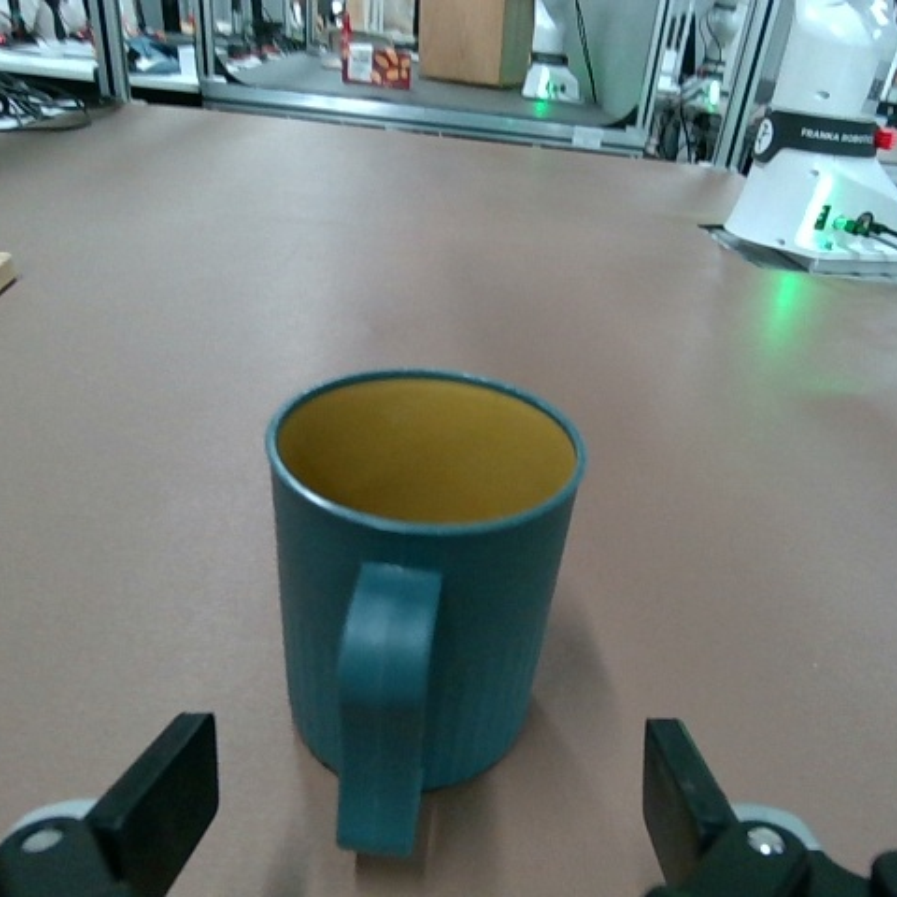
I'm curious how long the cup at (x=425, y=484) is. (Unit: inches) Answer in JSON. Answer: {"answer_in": 4.7}
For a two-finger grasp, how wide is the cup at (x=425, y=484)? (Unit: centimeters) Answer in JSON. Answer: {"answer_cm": 7.1}
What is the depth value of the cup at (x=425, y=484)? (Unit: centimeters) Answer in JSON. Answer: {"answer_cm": 23.5}
